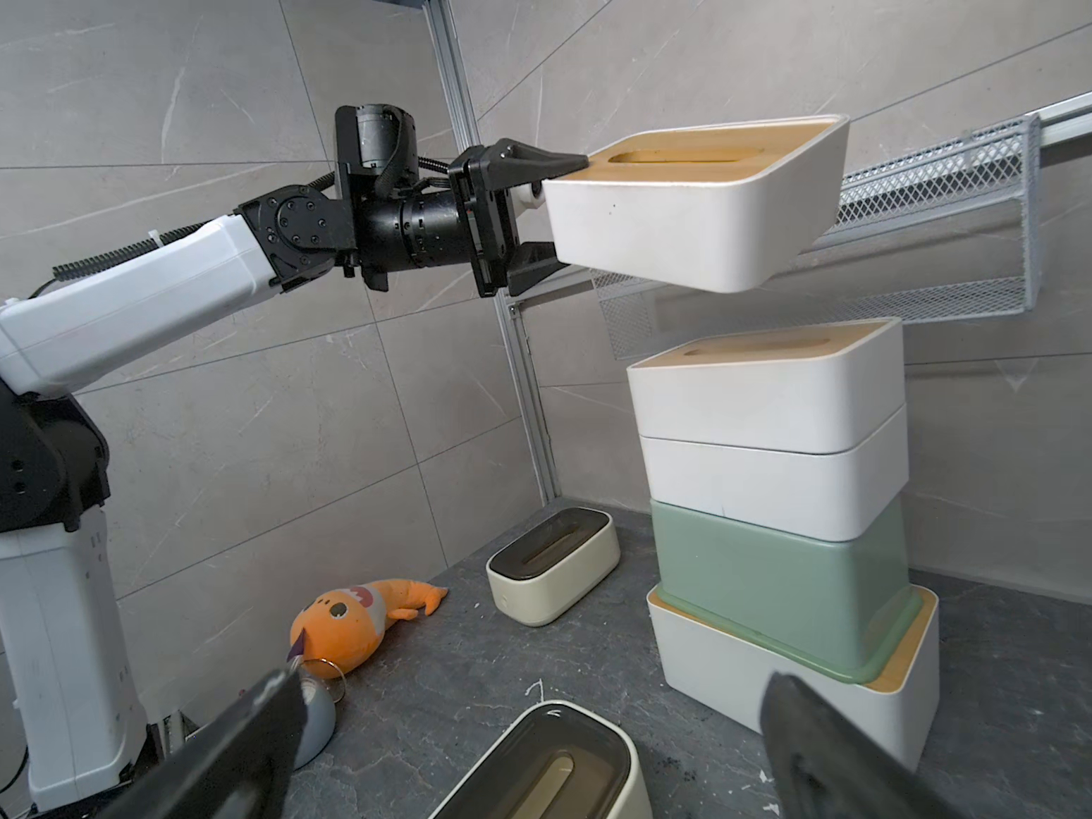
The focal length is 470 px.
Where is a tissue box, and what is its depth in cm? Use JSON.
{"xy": [693, 213], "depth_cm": 26.1}
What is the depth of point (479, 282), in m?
0.385
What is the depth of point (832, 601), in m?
0.325
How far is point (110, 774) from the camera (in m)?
0.353
